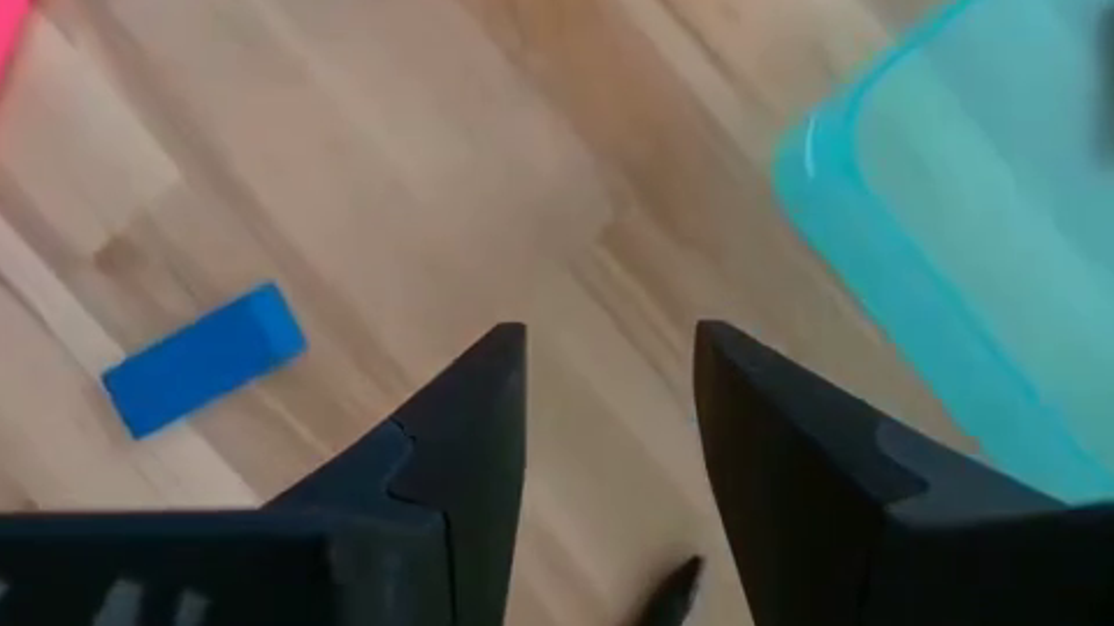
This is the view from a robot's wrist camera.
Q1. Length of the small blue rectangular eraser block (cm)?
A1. 5.2

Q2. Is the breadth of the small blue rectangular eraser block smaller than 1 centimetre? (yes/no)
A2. No

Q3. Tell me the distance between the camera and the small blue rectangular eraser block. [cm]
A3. 19.9

